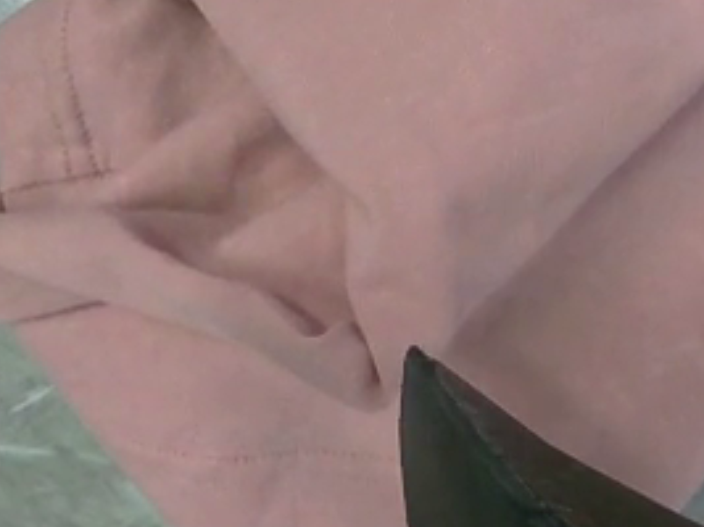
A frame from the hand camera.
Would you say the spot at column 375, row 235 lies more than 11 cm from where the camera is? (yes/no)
Yes
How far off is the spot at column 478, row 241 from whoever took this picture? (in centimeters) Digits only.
18.9
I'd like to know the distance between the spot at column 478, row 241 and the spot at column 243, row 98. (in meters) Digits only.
0.064
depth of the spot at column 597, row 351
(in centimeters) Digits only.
23.2
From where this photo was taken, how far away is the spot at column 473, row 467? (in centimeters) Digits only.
10.3
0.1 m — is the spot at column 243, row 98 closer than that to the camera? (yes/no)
No
